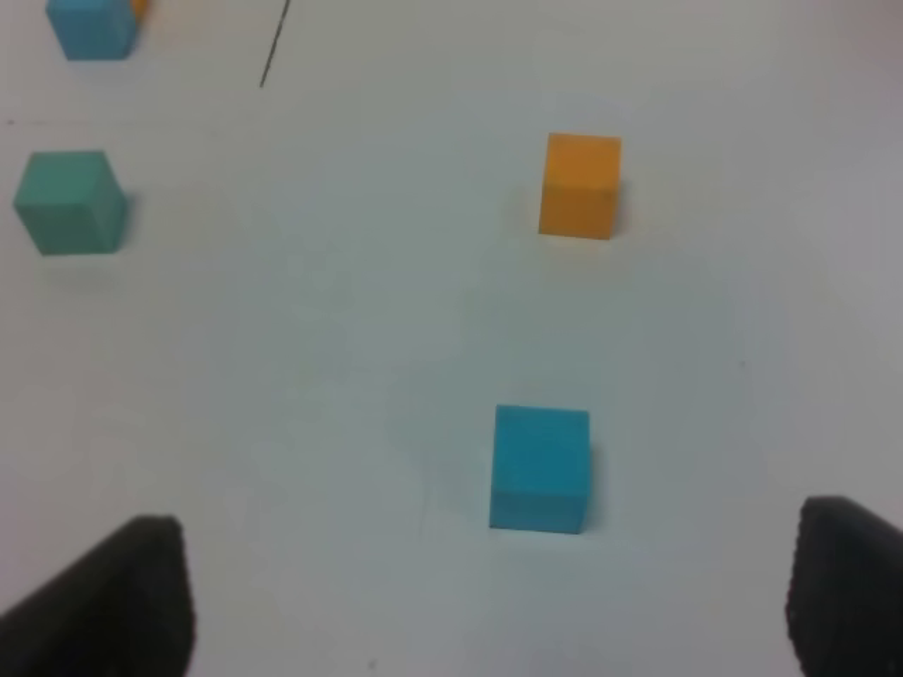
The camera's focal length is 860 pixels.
length (the orange cube at (582, 185)) = 5.6 cm.
the teal-green cube at (69, 202) width across = 6.3 cm.
the orange cube at (582, 185) width = 4.0 cm.
distance camera to the orange cube at (582, 185) = 46.1 cm.
